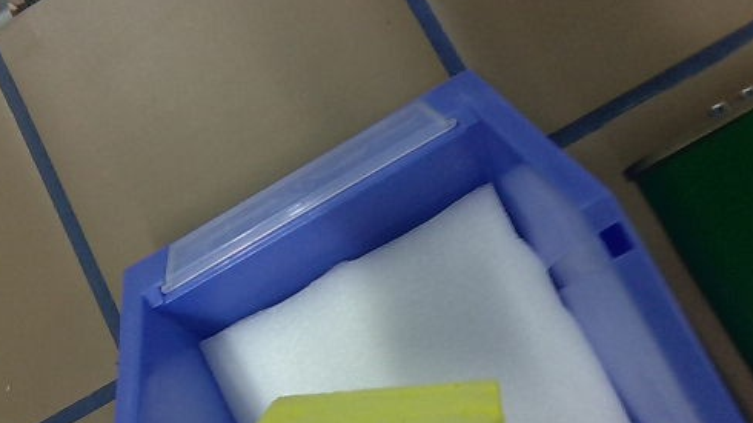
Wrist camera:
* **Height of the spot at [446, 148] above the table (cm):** 6
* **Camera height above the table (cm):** 39
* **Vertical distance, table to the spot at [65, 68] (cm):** 0
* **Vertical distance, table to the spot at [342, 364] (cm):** 3
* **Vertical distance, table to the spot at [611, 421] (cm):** 3
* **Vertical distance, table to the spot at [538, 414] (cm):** 3
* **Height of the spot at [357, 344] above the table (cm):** 3
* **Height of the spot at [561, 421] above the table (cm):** 3
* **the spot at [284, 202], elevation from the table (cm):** 6
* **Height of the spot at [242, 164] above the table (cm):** 0
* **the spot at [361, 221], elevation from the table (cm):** 5
